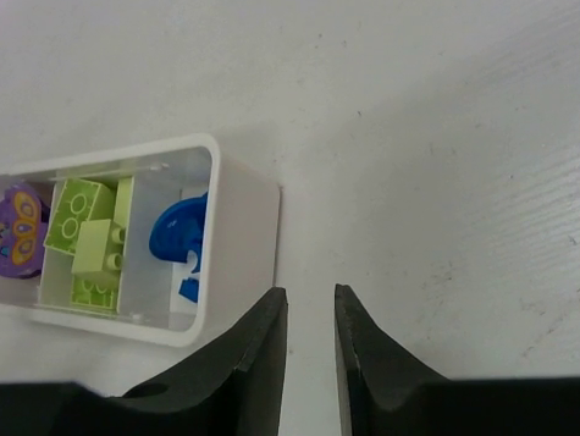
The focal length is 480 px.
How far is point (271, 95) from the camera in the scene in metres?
0.294

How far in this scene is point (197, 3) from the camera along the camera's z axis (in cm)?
35.3

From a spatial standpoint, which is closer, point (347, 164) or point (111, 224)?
point (347, 164)

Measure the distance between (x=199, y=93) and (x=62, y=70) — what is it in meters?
0.193

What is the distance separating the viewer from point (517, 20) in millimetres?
212

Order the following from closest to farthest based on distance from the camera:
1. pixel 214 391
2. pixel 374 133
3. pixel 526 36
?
1. pixel 214 391
2. pixel 526 36
3. pixel 374 133

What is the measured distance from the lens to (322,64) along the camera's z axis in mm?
275

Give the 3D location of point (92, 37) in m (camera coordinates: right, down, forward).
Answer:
(-0.170, -0.155, 0.432)

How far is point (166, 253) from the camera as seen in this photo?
283 mm

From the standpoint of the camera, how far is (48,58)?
1.552 feet

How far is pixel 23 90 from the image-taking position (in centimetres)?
49.3

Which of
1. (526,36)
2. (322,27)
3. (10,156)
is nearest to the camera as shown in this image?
(526,36)

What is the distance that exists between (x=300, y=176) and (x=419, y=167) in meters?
0.069

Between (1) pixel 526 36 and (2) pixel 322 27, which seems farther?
(2) pixel 322 27

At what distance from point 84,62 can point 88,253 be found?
0.228 metres

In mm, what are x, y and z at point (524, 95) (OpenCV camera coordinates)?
(102, -53, 204)

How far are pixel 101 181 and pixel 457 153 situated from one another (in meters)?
0.220

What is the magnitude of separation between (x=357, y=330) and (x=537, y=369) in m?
0.122

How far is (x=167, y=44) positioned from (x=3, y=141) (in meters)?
0.244

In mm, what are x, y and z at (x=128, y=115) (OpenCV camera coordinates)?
(-122, -78, 379)

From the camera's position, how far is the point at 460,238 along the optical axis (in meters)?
0.210

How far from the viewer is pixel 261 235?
254 mm

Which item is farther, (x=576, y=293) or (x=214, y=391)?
(x=576, y=293)
